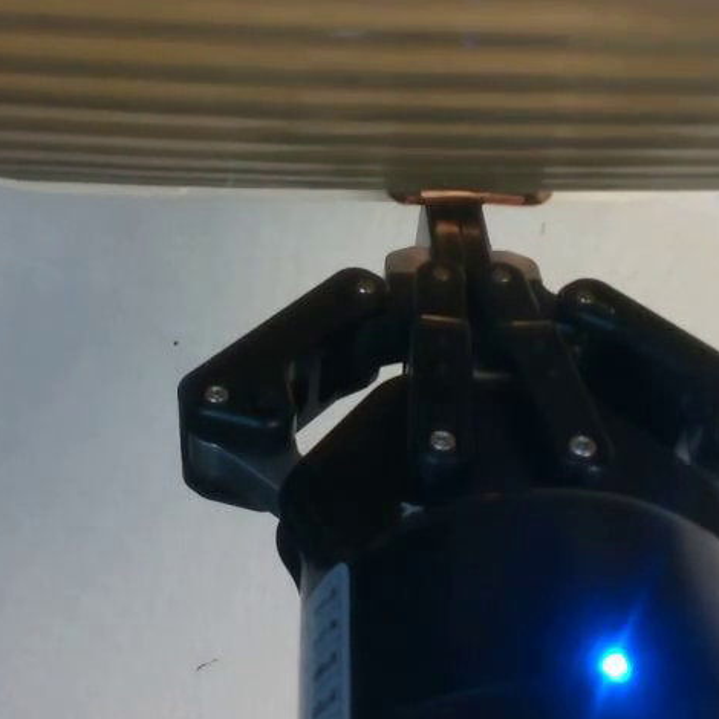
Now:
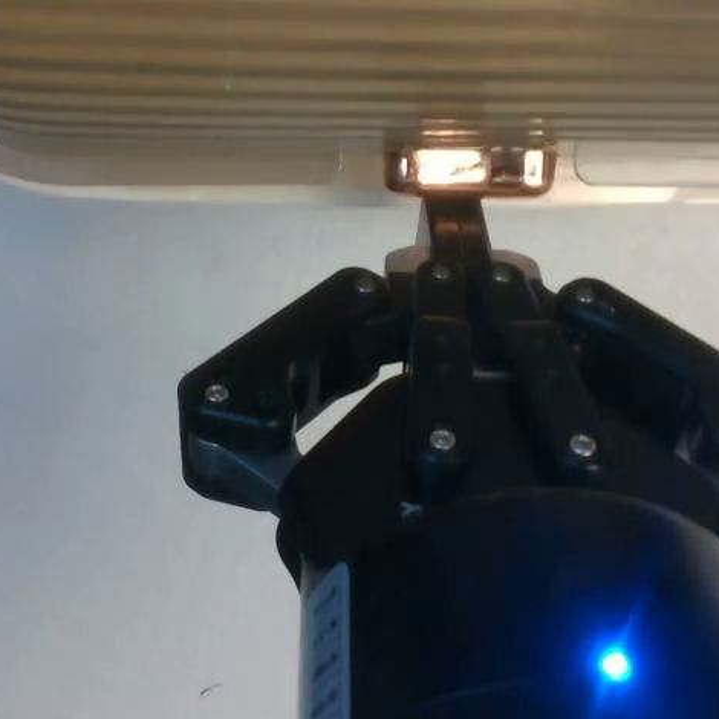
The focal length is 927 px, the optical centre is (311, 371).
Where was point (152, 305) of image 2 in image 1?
[135, 267]
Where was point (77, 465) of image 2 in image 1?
[57, 440]
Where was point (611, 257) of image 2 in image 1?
[650, 214]
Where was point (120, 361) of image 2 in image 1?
[101, 329]
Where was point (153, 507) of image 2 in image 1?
[142, 483]
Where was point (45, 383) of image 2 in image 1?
[18, 352]
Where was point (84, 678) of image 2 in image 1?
[73, 656]
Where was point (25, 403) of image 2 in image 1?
out of view
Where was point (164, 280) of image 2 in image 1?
[148, 240]
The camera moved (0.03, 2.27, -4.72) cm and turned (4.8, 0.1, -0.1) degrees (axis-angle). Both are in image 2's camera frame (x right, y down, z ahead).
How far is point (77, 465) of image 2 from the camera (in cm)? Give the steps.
Match in image 1: (57, 440)
Lens distortion: small
With the camera's turn undone = (57, 440) rotated by (-4.8, -0.1, 0.1) degrees = (53, 518)
Parallax in y = 518 - 465 = 53 px
Pixels from centre = 518 - 371 = 147 px
Depth = (focal length × move down - pixels from centre × move ahead) / parallax = (927 × 2.27 - 147 × (-4.72)) / 53 = (2104.29 - (-693.84)) / 53 = 2798.13 / 53 = 52.8 cm
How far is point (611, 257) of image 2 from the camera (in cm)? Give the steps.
Match in image 1: (650, 214)
Lens distortion: small
With the camera's turn undone = (650, 214) rotated by (-4.8, -0.1, 0.1) degrees = (645, 294)
Parallax in y = 294 - 257 = 37 px
Pixels from centre = 294 - 371 = -77 px
Depth = (focal length × move down - pixels from centre × move ahead) / parallax = (927 × 2.27 - (-77) × (-4.72)) / 37 = (2104.29 - 363.44) / 37 = 1740.85 / 37 = 47.0 cm
